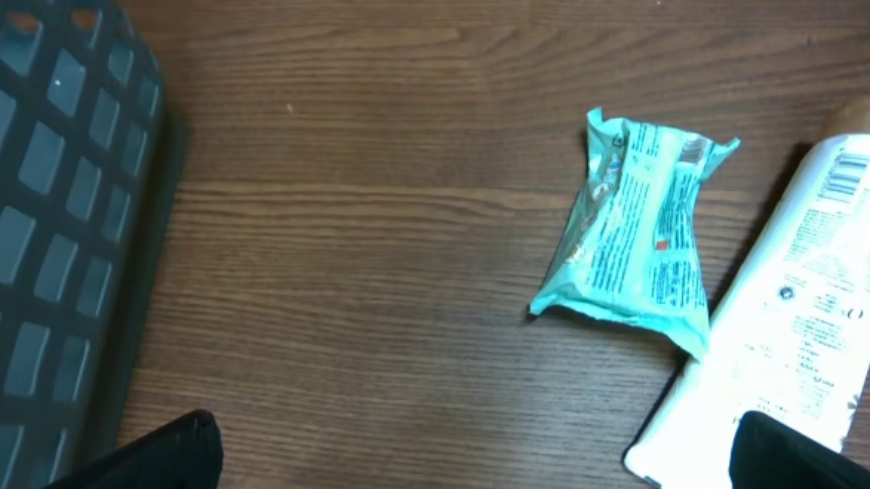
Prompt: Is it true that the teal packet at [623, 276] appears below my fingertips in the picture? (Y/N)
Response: N.

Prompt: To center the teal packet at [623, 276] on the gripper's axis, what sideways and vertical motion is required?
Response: The in-plane displacement from the gripper axis to the teal packet at [623, 276] amounts to 7.0cm to the right and 2.7cm down.

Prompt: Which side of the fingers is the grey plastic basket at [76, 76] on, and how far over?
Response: Laterally, the grey plastic basket lies away from the gripper tips by 16.2cm to the left.

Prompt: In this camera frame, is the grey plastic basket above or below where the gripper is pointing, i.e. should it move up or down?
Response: In the wrist camera frame, the gripper points at the grey plastic basket by going up.

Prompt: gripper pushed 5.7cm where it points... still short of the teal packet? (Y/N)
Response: Y

